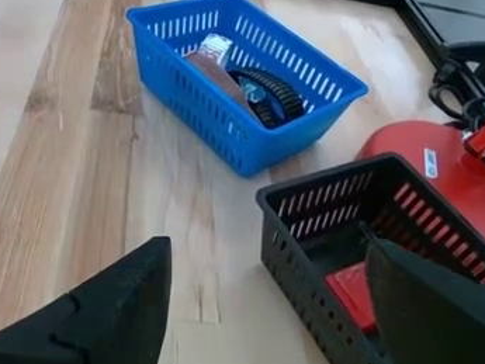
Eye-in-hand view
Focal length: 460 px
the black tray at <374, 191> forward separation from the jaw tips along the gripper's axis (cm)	18
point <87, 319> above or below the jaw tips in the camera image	below
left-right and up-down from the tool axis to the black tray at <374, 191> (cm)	9 right and 6 down
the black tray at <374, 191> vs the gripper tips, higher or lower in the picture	higher
